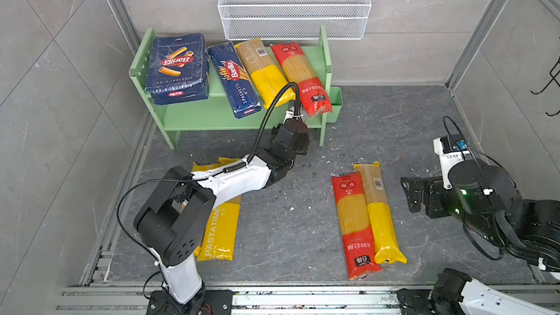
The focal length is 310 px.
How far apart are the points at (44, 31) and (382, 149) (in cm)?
98.6
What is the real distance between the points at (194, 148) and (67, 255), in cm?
43.1
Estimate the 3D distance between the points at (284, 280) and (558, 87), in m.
0.848
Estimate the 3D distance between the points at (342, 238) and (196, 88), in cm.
55.8
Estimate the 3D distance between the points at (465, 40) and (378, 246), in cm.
78.1
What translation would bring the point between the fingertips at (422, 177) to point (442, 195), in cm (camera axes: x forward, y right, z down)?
-10.3, -1.0, 1.1
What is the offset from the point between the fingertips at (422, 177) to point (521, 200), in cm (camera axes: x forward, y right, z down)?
-20.8, 5.1, -1.0
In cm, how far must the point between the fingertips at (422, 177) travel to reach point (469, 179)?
21.9
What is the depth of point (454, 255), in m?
0.833
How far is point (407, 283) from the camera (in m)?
0.795
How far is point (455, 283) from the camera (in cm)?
65.9
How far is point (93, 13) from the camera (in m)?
0.882
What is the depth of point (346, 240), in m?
0.839
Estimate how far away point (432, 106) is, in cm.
116.7
